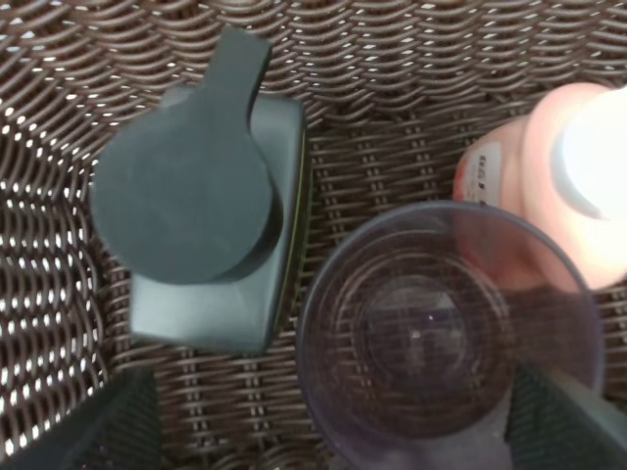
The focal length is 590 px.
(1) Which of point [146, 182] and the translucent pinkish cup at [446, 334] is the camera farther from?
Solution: the translucent pinkish cup at [446, 334]
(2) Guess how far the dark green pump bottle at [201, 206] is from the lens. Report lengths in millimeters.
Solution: 105 mm
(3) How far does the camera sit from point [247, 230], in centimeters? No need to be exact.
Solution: 11 cm
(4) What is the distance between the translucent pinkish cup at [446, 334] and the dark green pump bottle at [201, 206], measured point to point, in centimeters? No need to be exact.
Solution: 16 cm
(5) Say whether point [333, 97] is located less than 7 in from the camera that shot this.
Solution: no
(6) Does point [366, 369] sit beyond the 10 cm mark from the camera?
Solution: yes
